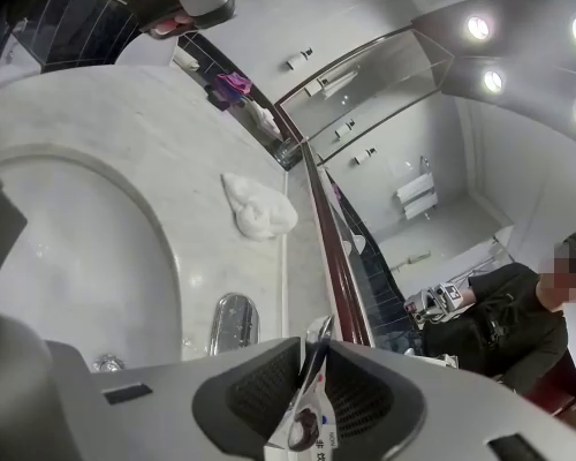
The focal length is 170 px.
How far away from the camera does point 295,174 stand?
26.27 inches

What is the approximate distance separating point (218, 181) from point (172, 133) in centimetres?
13.8

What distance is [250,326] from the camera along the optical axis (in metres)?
0.21

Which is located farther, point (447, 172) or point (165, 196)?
point (447, 172)

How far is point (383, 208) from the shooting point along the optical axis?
4.816 ft

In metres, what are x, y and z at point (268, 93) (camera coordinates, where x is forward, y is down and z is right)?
(0.950, -0.843, -0.138)

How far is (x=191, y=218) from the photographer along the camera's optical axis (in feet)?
0.81

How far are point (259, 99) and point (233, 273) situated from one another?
1115 millimetres

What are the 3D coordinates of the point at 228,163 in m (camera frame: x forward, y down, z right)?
(0.414, -0.165, -0.147)

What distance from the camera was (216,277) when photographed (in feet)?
0.74

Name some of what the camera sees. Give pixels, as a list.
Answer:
- thin lever handle [304,412]

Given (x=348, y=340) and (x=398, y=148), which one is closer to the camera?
(x=348, y=340)

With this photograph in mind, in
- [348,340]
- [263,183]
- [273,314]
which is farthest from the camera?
[263,183]

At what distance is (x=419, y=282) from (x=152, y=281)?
189.7 centimetres

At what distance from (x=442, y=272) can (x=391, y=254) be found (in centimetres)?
56.0

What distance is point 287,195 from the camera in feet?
1.93

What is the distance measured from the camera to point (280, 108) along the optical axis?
0.96 metres

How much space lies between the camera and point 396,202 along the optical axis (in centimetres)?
141.0
